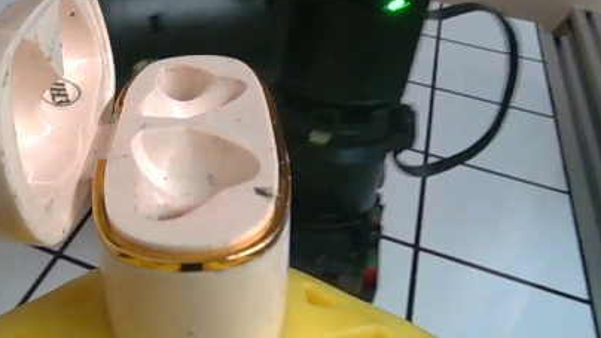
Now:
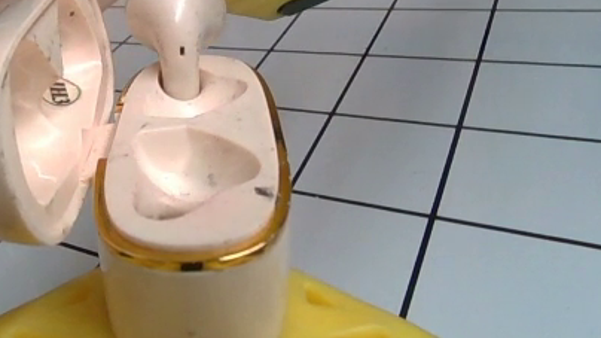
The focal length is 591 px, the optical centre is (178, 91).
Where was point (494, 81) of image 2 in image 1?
hidden
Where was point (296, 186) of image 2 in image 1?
hidden
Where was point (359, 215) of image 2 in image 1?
hidden
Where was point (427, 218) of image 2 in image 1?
hidden
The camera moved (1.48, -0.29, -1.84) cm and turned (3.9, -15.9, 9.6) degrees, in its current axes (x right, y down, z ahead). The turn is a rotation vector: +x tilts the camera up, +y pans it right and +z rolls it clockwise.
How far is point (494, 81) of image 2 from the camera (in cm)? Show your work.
Same point in image 1: hidden, so can't triangulate
Depth ≈ 48.5 cm
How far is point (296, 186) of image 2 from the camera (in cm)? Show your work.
Same point in image 1: hidden, so can't triangulate
Depth ≈ 43.6 cm
